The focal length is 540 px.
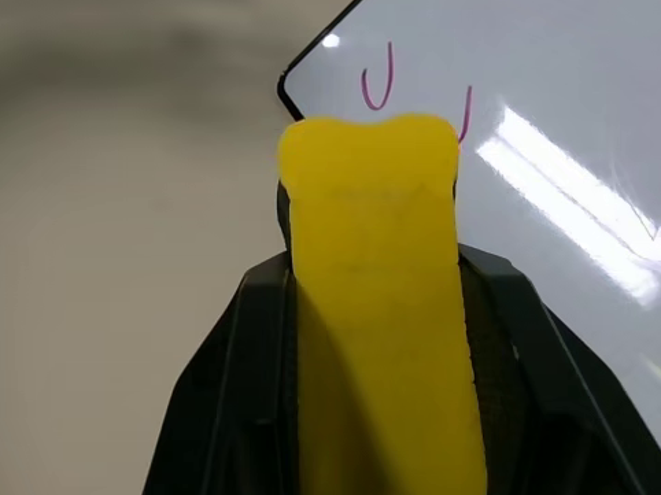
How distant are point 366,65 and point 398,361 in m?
0.204

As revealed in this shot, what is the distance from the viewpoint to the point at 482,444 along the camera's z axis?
7.9 cm

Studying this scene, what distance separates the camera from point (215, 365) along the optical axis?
0.068 meters

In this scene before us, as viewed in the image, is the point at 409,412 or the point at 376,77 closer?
the point at 409,412

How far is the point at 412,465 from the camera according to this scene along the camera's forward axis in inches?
3.06

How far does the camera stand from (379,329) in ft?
0.267

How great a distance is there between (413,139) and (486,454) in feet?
0.165

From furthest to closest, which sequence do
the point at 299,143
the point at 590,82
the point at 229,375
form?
the point at 590,82
the point at 299,143
the point at 229,375

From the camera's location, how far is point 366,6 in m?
0.263

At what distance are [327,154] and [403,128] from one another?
0.014 m

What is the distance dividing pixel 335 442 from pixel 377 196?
3.8cm

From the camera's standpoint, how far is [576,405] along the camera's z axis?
63mm

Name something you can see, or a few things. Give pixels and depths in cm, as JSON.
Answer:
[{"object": "eraser", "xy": [381, 346], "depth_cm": 8.1}]

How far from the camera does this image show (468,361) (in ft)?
0.266

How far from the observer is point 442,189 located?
0.290ft

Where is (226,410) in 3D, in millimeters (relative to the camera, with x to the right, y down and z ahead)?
(-12, 19, 62)

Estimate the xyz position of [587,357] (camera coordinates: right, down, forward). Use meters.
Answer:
(0.032, 0.014, 0.069)

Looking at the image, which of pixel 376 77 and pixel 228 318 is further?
pixel 376 77
